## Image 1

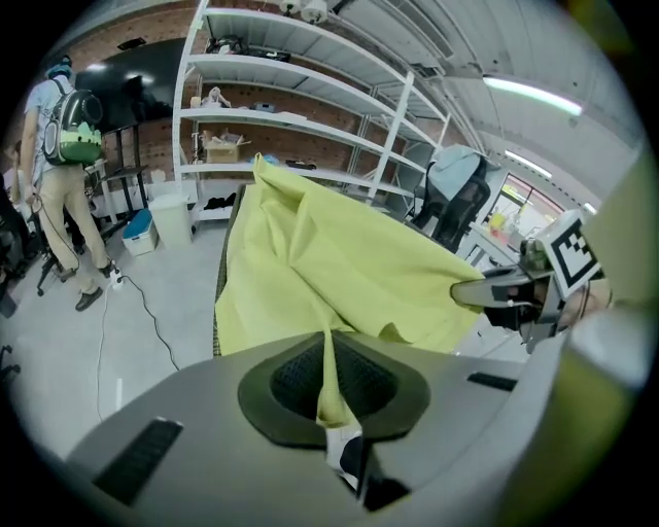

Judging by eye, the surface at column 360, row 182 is 1.6 m from the camera.
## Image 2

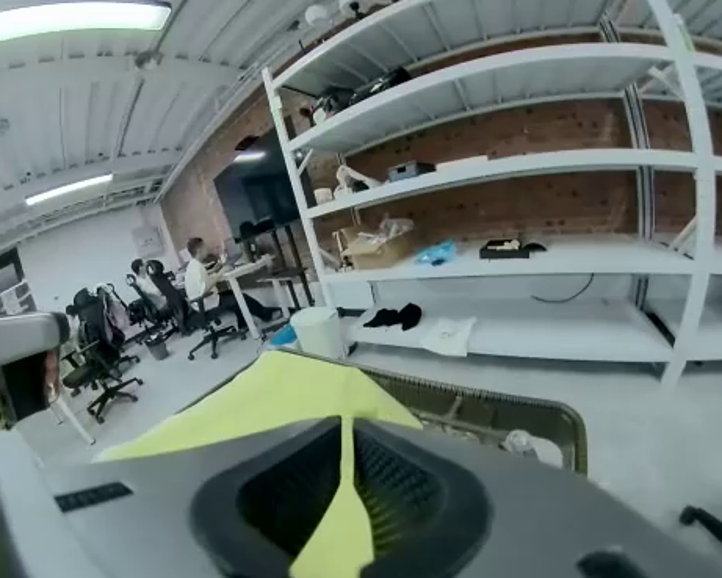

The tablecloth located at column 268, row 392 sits 0.4 m from the camera.
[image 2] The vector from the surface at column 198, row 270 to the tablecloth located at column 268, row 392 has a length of 2.1 m.
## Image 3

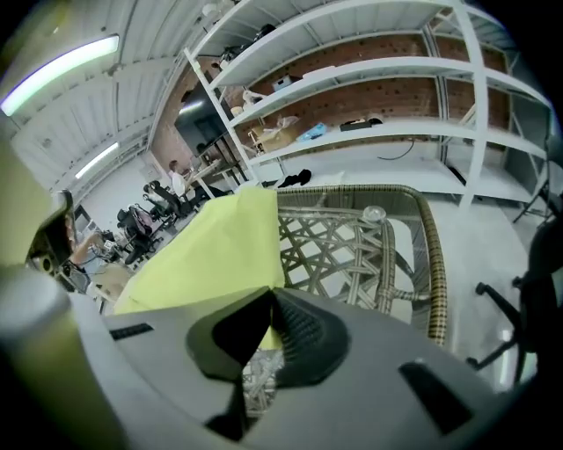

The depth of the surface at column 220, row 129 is 1.4 m.
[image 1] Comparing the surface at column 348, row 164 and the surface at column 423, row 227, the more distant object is the surface at column 348, row 164.
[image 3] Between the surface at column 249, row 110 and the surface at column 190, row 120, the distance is 1.2 m.
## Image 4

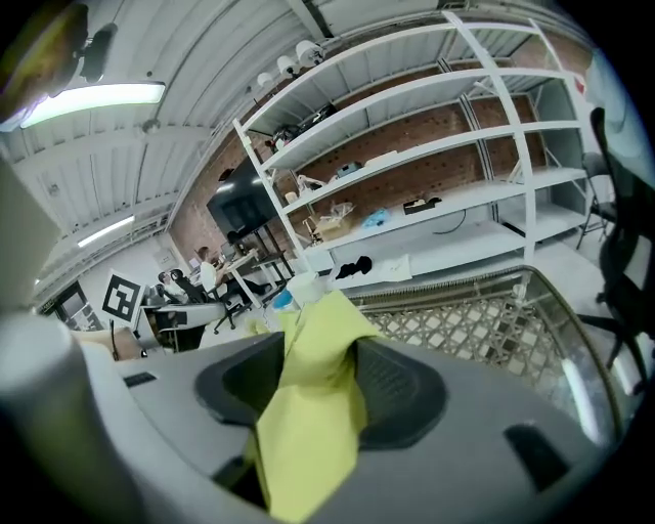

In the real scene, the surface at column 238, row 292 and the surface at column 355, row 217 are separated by 2.0 m, point to point.
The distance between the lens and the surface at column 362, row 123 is 1.0 m.
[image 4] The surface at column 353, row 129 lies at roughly 1.1 m from the camera.
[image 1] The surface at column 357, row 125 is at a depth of 1.7 m.
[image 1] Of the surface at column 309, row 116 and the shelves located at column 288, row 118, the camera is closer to the shelves located at column 288, row 118.
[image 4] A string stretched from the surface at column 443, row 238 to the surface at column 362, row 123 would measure 1.3 m.
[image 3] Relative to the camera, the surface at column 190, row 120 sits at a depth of 1.4 m.
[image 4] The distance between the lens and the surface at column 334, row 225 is 1.1 m.
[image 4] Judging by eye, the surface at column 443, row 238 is 1.3 m from the camera.
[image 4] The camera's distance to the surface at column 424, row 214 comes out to 0.9 m.
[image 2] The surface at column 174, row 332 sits 3.1 m from the camera.
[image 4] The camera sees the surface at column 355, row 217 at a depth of 1.5 m.
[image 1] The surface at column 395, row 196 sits 2.5 m from the camera.
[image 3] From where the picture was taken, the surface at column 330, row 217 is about 0.2 m away.
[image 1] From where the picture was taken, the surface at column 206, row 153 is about 0.9 m away.
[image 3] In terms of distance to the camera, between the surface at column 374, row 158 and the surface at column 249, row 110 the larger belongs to the surface at column 374, row 158.
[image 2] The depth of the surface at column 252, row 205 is 1.9 m.
